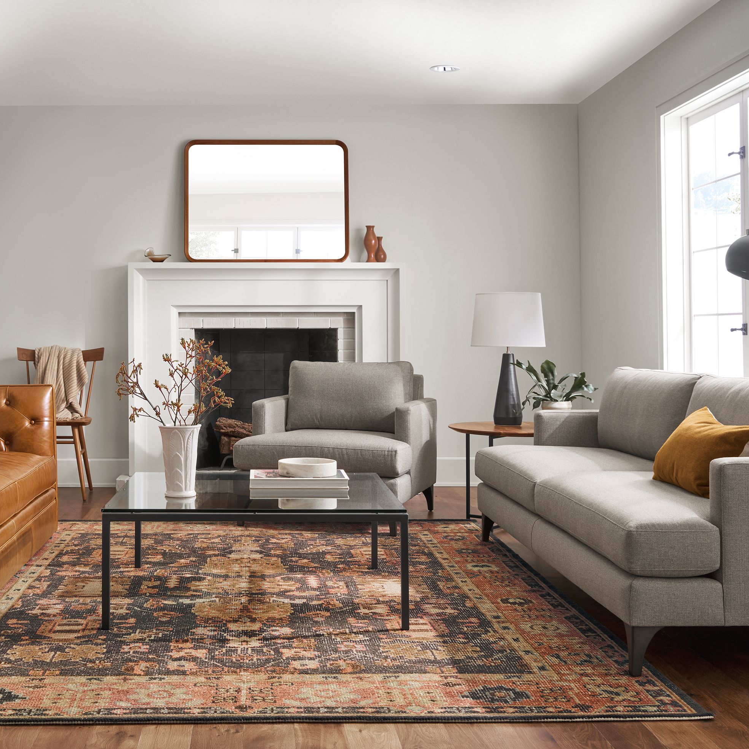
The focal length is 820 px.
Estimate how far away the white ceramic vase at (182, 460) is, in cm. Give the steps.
Edges: (179, 425), (183, 498)
True span ~ 25.4 cm
Apparent span = sqrt((183 - 179)**2 + (498 - 425)**2) = 73 px
Depth = focal length * true span / apparent span = 820 * 25.4 / 73 = 285.3 cm
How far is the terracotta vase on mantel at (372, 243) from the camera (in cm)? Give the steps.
Edges: (370, 224), (375, 262)
True span ~ 25.1 cm
Apparent span = sqrt((375 - 370)**2 + (262 - 224)**2) = 38 px
Depth = focal length * true span / apparent span = 820 * 25.1 / 38 = 541.6 cm
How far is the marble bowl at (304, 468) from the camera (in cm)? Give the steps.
Edges: (278, 467), (337, 467)
True span ~ 21.3 cm
Apparent span = 337 - 278 = 59 px
Depth = focal length * true span / apparent span = 820 * 21.3 / 59 = 296.0 cm
